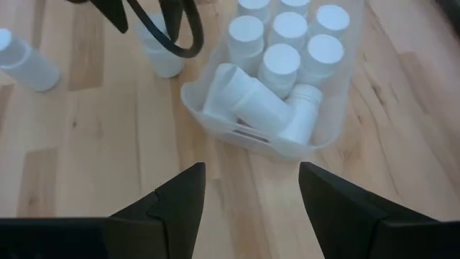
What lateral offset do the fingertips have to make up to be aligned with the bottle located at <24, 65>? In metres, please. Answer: Left: 0.244m.
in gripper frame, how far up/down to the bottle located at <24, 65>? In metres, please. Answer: Up: 0.034m.
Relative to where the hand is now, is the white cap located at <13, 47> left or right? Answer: Left.
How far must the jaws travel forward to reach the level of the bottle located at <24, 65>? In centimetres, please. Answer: 17.4cm.
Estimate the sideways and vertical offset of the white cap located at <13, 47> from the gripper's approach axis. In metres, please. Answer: Left: 0.243m, then up: 0.052m.
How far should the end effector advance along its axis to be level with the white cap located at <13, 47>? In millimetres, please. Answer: 166mm.
